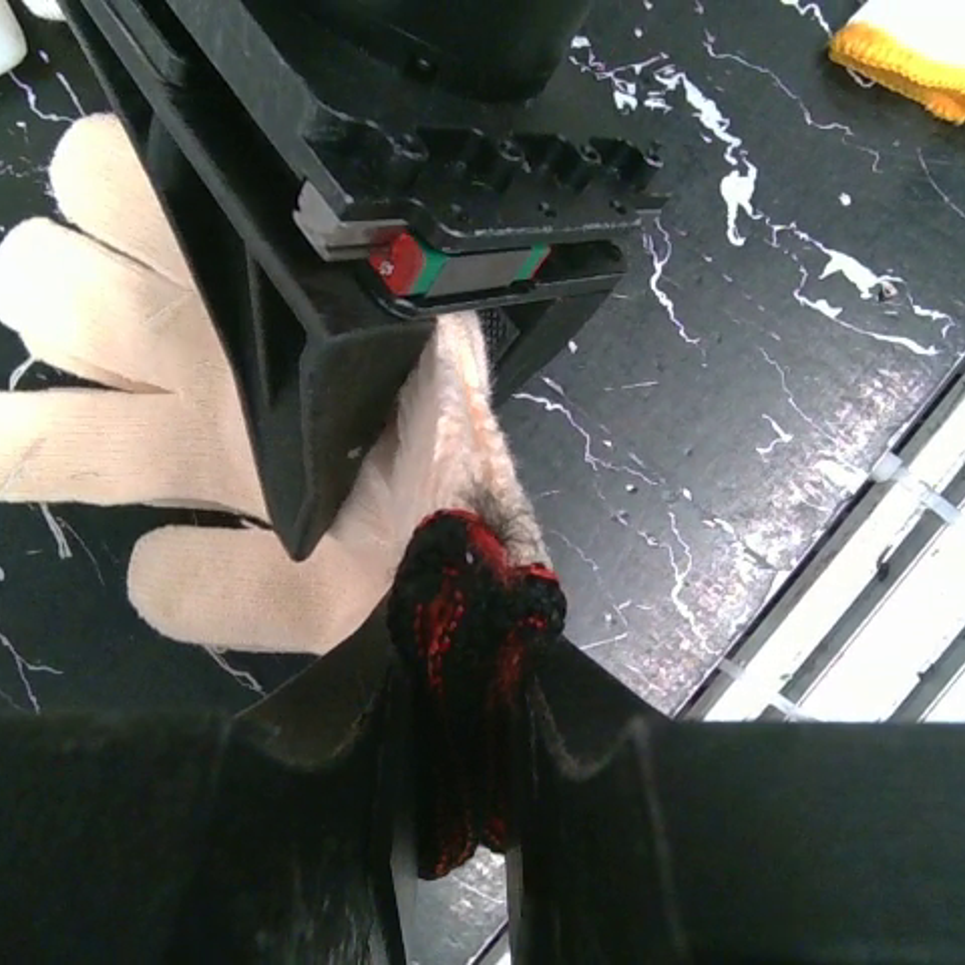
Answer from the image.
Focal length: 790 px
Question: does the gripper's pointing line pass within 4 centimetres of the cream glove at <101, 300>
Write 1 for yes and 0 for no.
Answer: 0

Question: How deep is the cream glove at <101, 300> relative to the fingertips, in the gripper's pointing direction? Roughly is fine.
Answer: 9 centimetres ahead.

